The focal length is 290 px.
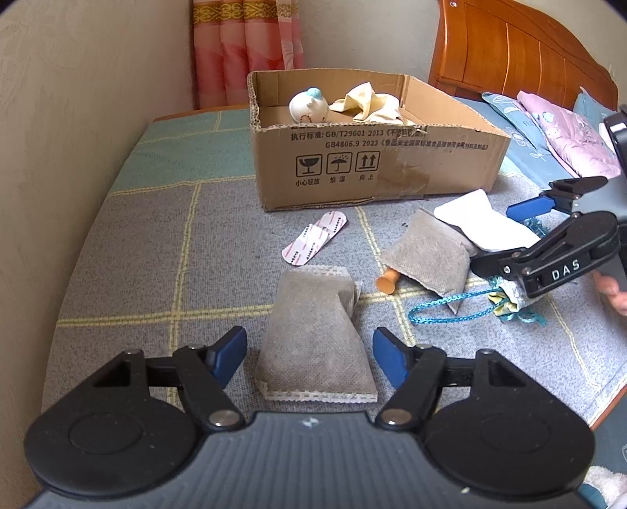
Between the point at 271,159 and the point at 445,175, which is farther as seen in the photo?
the point at 445,175

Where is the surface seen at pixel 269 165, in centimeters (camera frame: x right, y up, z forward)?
(-3.0, 7.3, 20.9)

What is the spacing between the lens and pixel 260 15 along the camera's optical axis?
0.568 m

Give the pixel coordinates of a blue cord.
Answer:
(443, 309)

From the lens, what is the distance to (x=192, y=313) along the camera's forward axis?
18.0 centimetres

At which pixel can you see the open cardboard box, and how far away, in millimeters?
(376, 164), 227 millimeters

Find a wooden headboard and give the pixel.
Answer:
(521, 50)

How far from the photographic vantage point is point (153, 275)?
197mm

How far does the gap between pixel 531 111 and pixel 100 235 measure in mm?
1308

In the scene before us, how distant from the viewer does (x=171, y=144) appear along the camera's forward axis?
13.14 inches

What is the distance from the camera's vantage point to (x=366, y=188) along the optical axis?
9.64 inches

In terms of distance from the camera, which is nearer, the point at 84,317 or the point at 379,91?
the point at 84,317

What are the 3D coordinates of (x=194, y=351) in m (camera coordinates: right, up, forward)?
(-0.040, -0.031, 0.094)

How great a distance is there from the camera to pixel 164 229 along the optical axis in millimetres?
228

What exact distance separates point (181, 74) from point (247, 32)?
22.5 centimetres

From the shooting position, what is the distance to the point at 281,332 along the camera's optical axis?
0.158 m

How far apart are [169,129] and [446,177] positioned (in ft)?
1.237

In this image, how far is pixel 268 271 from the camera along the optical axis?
206mm

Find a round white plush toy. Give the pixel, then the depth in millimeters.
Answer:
(308, 107), 288 millimeters

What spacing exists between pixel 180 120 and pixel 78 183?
223 mm

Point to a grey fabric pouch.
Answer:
(313, 333)

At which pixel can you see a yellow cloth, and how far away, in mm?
[368,104], 329 mm

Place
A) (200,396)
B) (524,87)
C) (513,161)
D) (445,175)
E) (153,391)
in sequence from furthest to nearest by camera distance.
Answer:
(524,87), (513,161), (445,175), (153,391), (200,396)
